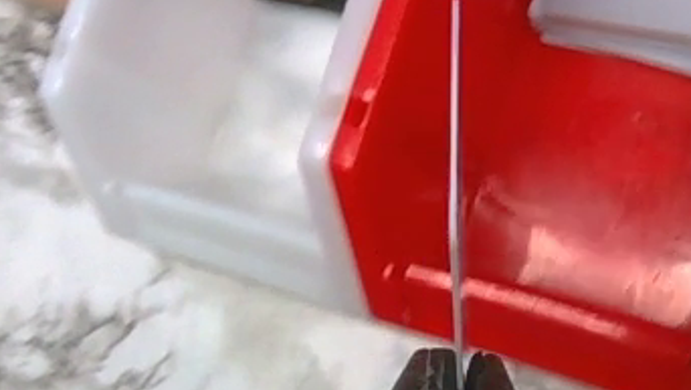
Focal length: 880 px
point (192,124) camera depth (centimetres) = 36.1
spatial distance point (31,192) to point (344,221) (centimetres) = 21.8
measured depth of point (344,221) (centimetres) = 26.0
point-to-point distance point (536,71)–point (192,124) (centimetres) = 13.8
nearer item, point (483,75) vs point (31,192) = point (483,75)
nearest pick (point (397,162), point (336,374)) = point (397,162)
